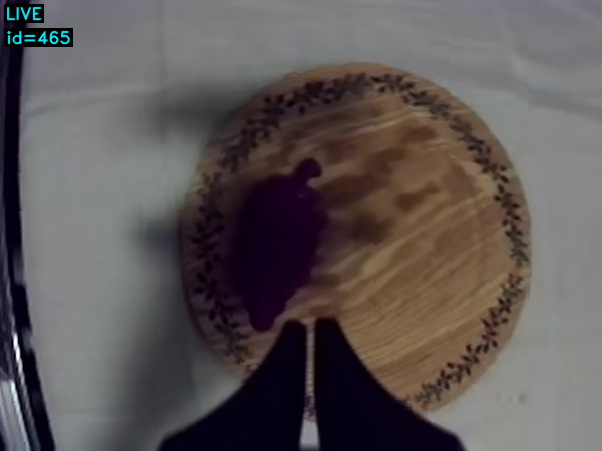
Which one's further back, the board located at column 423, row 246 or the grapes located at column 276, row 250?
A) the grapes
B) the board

B

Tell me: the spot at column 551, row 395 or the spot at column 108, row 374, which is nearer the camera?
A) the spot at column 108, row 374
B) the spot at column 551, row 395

A

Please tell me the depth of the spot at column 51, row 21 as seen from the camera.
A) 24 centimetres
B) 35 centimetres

B

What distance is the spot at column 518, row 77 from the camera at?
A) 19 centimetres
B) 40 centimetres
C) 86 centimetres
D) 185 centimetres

B

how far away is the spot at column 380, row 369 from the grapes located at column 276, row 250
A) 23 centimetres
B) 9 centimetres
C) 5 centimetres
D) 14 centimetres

D

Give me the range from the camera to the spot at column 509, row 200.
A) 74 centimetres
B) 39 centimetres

B

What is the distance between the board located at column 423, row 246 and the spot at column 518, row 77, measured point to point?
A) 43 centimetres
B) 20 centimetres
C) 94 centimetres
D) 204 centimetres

B

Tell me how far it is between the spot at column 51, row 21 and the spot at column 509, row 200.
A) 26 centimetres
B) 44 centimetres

B

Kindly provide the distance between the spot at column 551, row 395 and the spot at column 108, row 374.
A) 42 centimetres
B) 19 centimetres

A

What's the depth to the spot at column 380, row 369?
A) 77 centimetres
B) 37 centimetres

B

